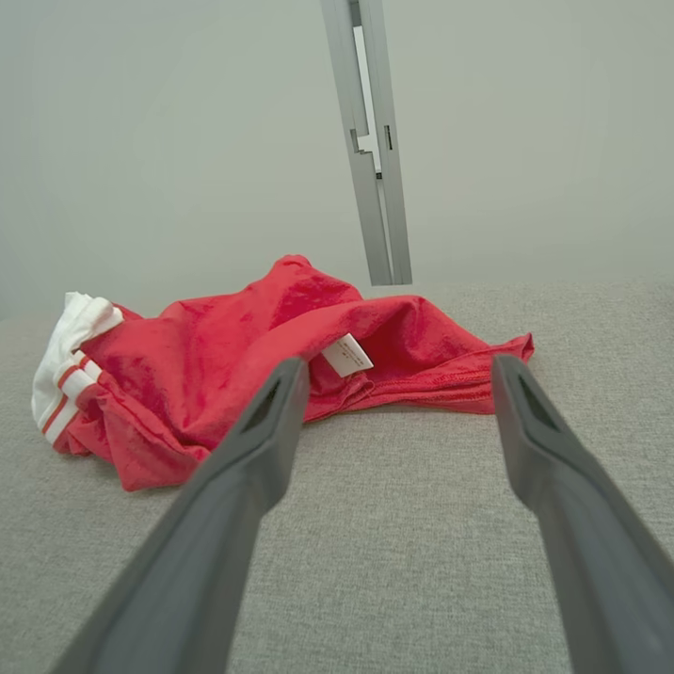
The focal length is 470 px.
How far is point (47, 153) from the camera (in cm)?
82.8
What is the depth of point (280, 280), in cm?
34.5
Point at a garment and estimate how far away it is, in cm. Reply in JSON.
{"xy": [145, 380], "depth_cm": 26.9}
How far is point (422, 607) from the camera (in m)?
0.198
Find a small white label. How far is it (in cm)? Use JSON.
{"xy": [346, 357], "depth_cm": 28.9}
